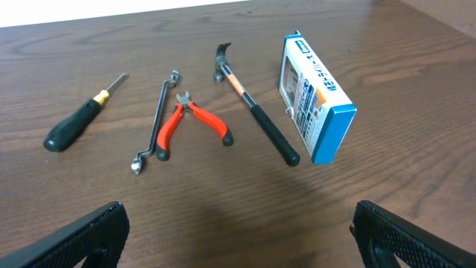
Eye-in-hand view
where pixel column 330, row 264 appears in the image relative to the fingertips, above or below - Below
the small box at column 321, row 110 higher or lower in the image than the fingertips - Higher
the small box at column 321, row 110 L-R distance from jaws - Right 3.0 in
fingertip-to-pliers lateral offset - Left 2.5 in
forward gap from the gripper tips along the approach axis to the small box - 5.3 in
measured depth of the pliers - 11.8 in
